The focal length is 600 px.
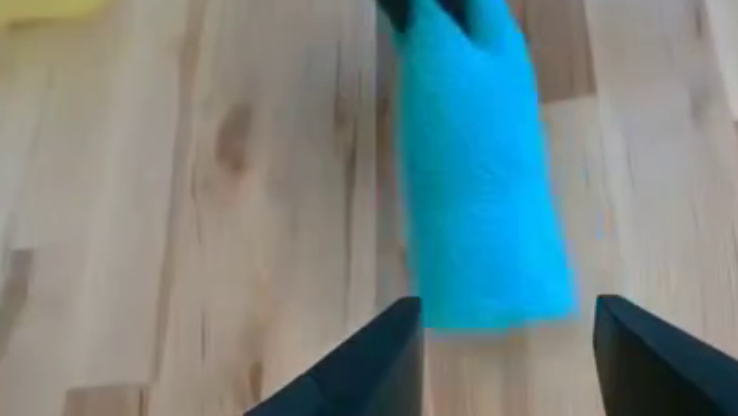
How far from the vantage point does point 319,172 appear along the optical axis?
9.73 inches

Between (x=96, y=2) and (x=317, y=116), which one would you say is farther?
(x=96, y=2)

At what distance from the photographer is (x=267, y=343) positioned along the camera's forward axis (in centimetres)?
22.8

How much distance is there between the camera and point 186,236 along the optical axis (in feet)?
0.856

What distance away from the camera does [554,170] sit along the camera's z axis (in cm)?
20.9

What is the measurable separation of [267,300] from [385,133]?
0.080 metres

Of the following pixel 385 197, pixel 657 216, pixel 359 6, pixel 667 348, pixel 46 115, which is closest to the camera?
pixel 667 348

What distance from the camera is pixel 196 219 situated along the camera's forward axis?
26.2 centimetres

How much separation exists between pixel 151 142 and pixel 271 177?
0.069 metres

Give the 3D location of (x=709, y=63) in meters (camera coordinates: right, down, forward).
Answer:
(0.122, -0.052, 0.200)

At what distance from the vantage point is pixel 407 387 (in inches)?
3.34

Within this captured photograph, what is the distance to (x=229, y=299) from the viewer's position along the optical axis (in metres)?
0.242

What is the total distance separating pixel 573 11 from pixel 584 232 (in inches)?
3.65

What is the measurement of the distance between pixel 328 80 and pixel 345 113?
2.0cm

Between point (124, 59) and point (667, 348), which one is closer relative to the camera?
point (667, 348)

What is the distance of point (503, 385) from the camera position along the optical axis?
0.190 m

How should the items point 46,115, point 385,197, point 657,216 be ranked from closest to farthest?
point 657,216
point 385,197
point 46,115

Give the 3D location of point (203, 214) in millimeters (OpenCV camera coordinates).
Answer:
(-68, 3, 262)

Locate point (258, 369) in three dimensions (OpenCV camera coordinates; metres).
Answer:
(-0.040, 0.059, 0.226)

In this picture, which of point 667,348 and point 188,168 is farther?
point 188,168

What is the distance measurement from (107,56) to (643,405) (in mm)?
312

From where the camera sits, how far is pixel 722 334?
0.555ft

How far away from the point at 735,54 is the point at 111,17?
0.976ft
